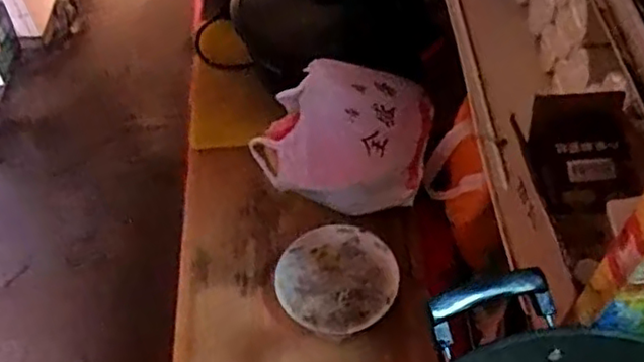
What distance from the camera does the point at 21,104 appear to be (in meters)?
2.40

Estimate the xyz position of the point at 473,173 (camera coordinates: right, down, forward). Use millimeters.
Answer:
(235, -12, 1016)

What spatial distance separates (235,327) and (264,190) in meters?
0.25

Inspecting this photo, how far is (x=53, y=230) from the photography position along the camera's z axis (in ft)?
6.13

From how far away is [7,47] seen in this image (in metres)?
2.13

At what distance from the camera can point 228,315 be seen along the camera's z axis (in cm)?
101.9

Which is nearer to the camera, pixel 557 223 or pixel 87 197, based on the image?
pixel 557 223

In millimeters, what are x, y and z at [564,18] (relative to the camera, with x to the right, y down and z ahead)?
(298, -200, 809)

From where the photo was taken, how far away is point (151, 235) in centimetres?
176.4

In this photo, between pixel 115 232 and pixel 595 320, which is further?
pixel 115 232

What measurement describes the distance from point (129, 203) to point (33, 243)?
279mm

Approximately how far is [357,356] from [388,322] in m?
0.07

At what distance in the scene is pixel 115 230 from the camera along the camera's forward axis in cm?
182.0

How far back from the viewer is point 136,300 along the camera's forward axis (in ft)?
5.32

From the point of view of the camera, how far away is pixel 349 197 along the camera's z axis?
102.6cm

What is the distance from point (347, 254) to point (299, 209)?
0.422 ft

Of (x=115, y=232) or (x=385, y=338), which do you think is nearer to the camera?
(x=385, y=338)

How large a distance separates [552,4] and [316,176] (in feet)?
1.36

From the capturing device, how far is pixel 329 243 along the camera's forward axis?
1.03 m

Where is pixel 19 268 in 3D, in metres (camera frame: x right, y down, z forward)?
(-0.806, 0.235, 1.786)

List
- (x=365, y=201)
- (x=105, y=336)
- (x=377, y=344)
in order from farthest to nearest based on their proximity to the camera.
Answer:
(x=105, y=336)
(x=365, y=201)
(x=377, y=344)

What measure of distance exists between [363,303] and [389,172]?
0.678ft

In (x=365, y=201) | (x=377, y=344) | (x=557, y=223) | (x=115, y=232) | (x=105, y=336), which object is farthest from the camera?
(x=115, y=232)
